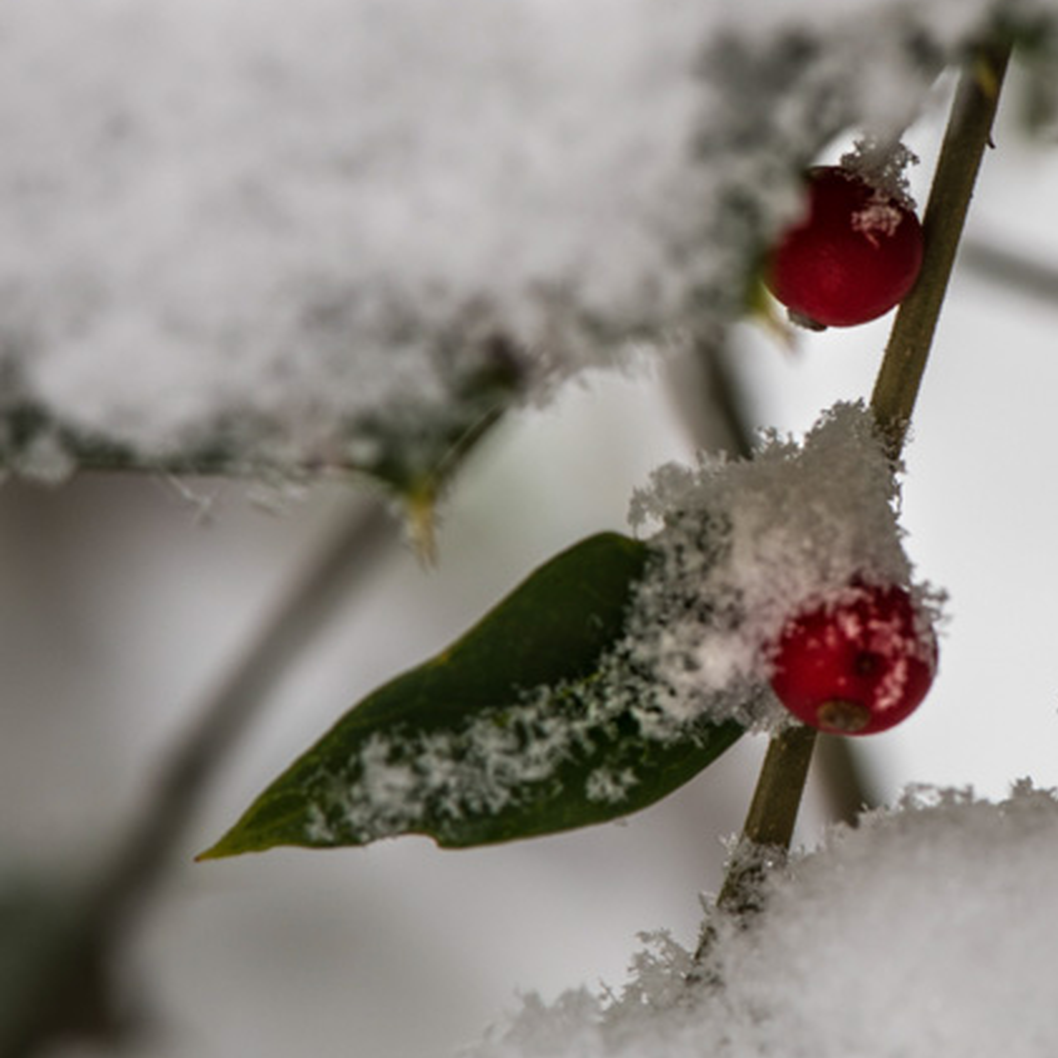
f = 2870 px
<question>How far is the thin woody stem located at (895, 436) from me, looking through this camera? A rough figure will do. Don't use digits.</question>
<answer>one hundred fifty-one millimetres</answer>
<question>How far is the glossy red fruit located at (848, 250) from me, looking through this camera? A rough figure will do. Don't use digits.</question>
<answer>one hundred fifty-two millimetres</answer>
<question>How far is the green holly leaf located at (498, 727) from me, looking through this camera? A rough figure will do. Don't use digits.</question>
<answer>one hundred forty-six millimetres</answer>
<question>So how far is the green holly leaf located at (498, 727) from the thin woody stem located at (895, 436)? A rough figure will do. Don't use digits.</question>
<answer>twenty-six millimetres</answer>
